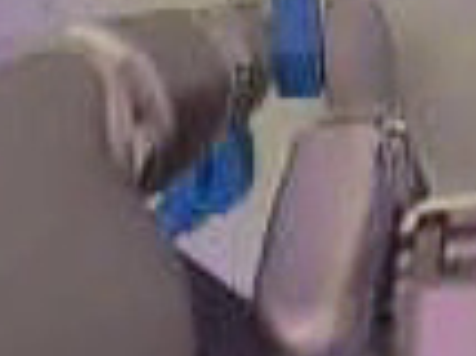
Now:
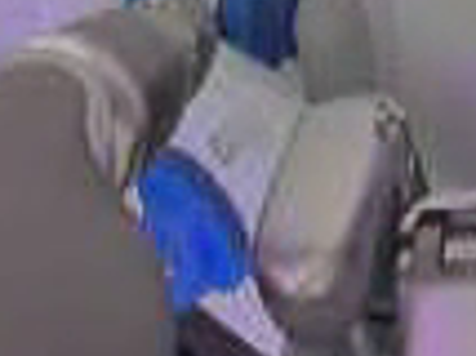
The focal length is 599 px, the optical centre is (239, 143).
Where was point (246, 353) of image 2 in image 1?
[237, 309]
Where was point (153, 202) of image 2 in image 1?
hidden
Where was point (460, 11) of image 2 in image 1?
out of view
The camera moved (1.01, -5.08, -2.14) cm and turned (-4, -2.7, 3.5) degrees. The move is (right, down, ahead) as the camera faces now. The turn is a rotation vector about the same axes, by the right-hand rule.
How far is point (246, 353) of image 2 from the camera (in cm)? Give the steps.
In image 1: (237, 309)
Lens distortion: too large to triangulate
Depth by eye: about 34.5 cm
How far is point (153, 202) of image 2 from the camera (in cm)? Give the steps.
In image 1: hidden, so can't triangulate
Depth by eye: about 24.6 cm
